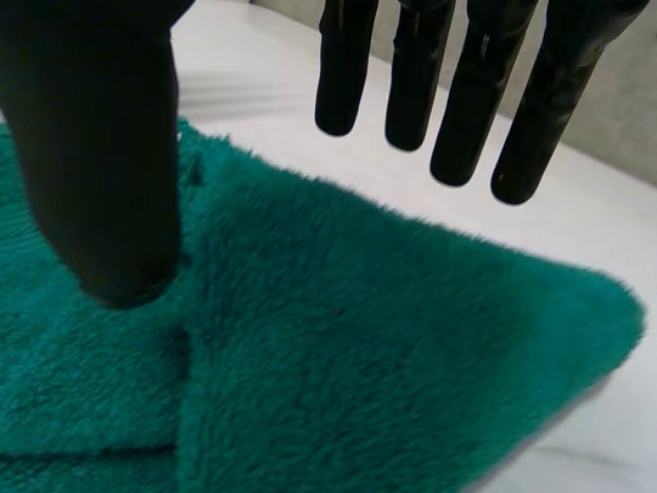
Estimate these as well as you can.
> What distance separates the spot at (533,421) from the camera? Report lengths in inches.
7in.
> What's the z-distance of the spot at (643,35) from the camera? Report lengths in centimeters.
Somewhere near 54cm.
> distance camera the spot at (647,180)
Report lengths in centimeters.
Its depth is about 58cm.
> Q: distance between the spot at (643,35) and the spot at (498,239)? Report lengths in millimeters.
About 405mm.
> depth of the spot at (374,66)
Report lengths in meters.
Approximately 0.71m.
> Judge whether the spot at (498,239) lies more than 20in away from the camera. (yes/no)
No.
